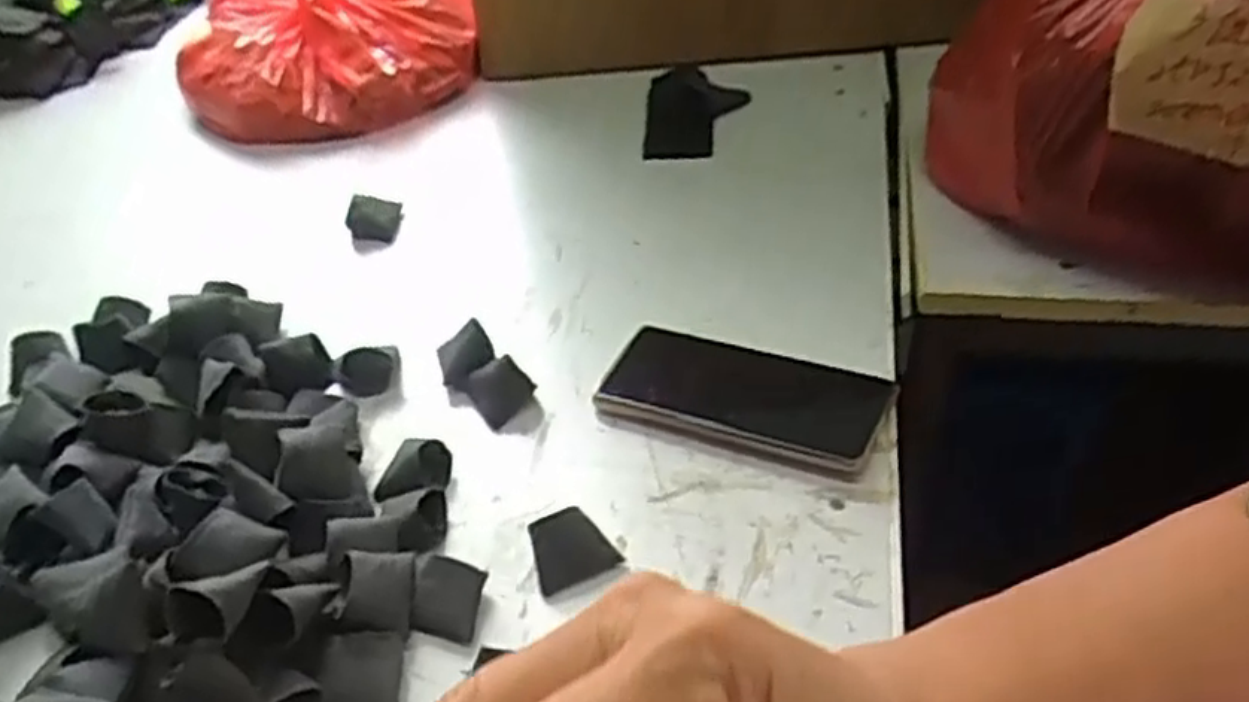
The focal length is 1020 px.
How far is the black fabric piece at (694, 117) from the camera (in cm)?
80.1
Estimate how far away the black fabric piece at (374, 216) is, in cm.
74.8
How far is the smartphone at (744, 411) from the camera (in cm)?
58.5
